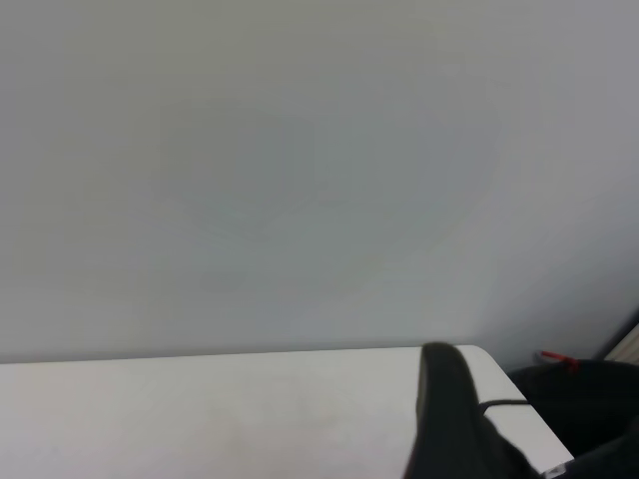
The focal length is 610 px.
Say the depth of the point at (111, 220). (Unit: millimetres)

Estimated at 610 millimetres.

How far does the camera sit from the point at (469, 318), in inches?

About 37.1 inches.

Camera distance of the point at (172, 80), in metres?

It's about 0.523 metres away.

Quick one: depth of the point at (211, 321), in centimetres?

It's about 76.7 centimetres away.

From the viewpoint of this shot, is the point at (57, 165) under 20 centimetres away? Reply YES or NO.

NO

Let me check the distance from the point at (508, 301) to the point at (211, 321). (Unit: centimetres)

Around 45.5 centimetres, point to point.

